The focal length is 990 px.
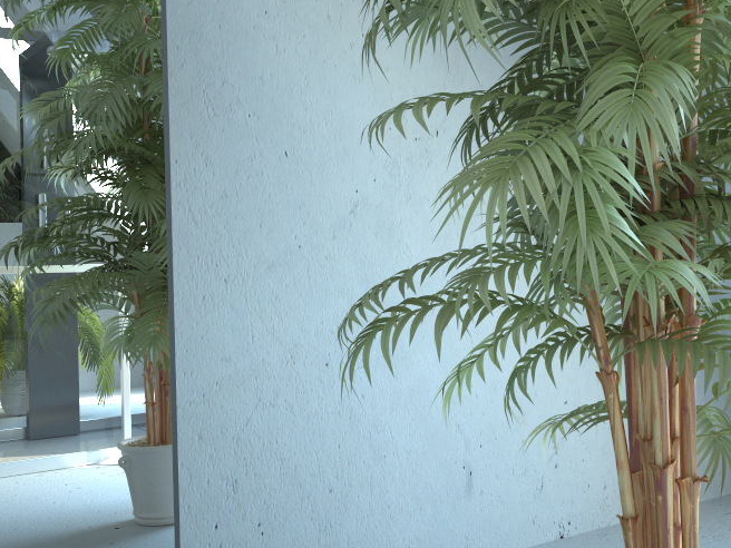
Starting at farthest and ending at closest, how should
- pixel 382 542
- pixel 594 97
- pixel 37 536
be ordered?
pixel 382 542 → pixel 37 536 → pixel 594 97

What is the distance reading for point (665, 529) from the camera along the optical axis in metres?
1.49

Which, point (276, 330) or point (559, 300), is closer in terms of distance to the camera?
point (559, 300)

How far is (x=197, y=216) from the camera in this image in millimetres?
2266

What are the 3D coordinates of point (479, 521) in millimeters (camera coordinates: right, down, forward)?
(310, 670, 2683)

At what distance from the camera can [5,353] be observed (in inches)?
81.1

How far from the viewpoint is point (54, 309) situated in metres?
2.11

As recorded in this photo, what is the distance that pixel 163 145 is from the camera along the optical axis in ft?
7.36

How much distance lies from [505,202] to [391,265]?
1.41 m

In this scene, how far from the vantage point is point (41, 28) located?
6.91 ft

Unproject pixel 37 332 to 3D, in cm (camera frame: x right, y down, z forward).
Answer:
(-67, 12, 210)

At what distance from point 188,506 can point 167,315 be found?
42 centimetres

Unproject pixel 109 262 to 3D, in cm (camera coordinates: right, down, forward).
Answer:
(-55, -3, 218)

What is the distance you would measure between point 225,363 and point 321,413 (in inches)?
11.2

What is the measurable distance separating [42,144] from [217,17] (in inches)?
19.6

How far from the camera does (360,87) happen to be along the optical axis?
250cm

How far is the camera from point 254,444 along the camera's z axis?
7.65 feet

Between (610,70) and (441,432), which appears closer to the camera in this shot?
(610,70)

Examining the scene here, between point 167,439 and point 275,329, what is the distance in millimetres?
348

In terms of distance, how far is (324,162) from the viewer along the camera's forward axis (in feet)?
8.02

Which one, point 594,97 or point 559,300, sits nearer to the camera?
point 594,97

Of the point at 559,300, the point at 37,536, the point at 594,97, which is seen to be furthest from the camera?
the point at 37,536

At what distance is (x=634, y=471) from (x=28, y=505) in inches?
48.4
